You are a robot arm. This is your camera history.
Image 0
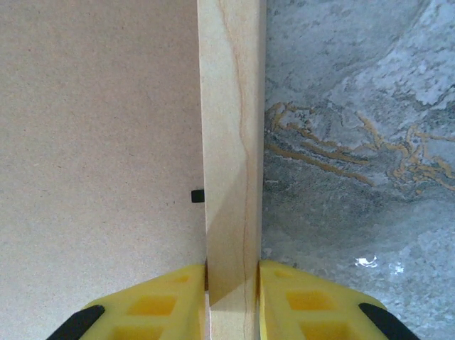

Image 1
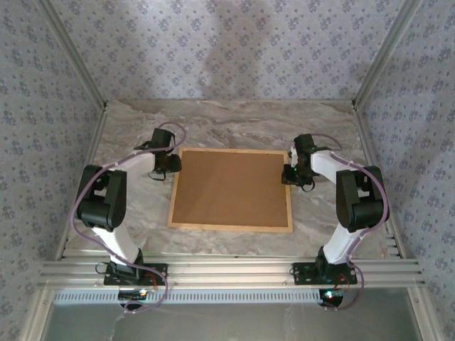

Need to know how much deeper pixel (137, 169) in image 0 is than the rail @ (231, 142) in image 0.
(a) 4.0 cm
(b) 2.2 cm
(b)

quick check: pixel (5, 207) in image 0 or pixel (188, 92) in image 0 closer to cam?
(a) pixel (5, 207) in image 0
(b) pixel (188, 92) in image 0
(b)

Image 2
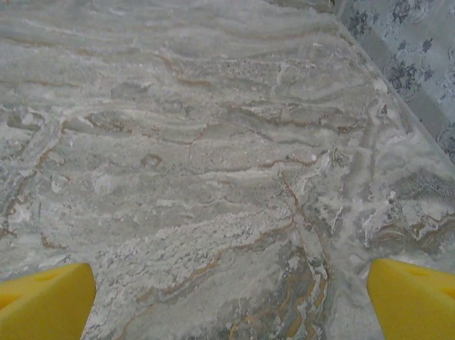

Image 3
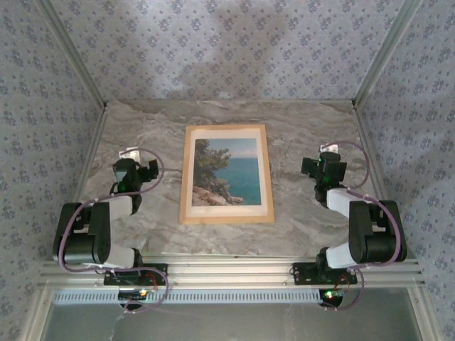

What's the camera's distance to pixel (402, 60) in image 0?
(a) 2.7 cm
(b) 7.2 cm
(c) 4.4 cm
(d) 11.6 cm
(b)

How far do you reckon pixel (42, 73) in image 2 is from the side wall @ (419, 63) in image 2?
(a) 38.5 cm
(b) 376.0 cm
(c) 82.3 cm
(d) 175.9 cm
(a)

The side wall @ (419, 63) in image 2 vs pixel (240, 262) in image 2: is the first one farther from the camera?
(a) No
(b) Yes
(b)

